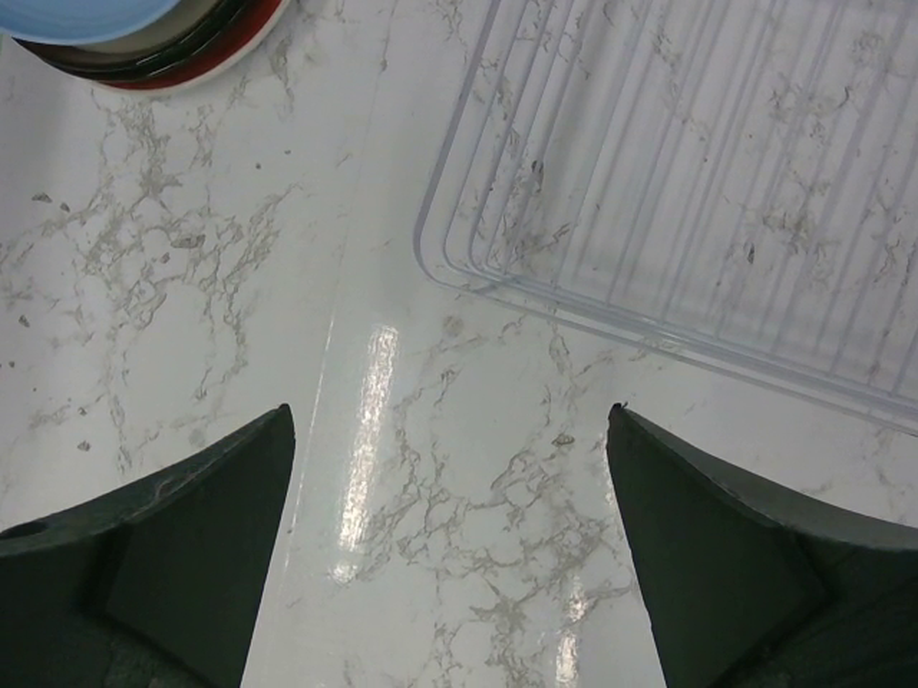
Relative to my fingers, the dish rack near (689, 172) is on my right.
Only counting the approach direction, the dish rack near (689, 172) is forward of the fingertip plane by 20.1 cm.
